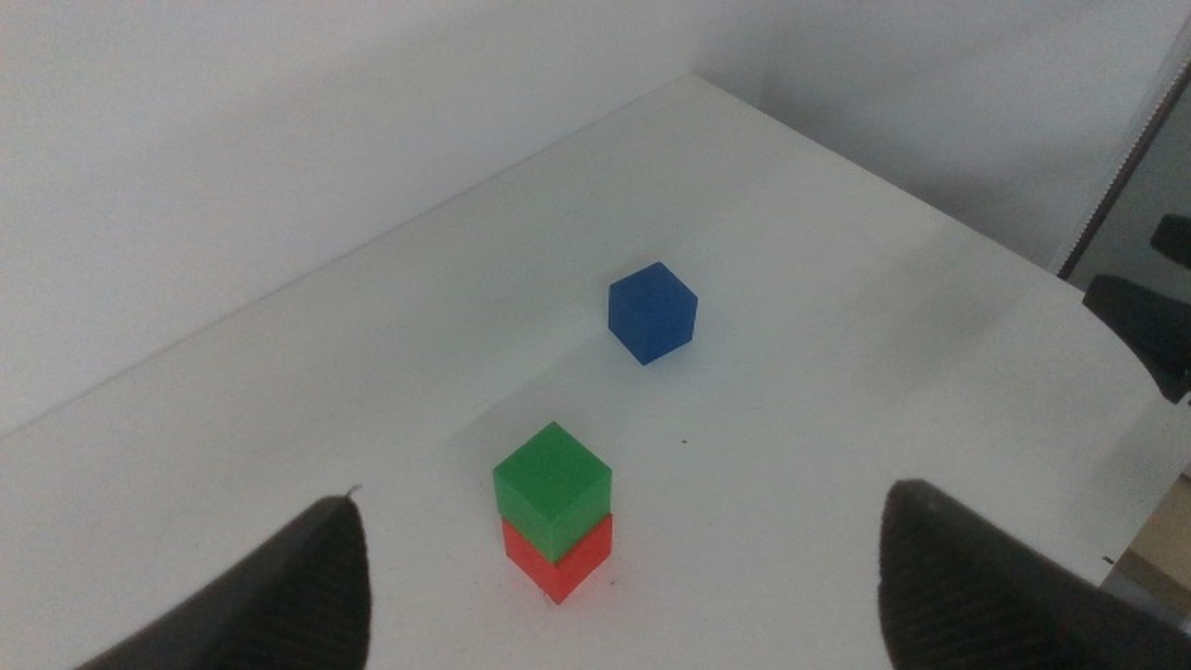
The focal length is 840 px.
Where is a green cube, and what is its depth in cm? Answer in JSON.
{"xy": [551, 481], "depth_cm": 47.7}
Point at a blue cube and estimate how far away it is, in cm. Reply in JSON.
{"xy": [652, 298], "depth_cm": 66.2}
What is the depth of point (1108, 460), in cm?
62.0
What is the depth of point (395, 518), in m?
0.589
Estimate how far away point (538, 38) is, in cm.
79.2
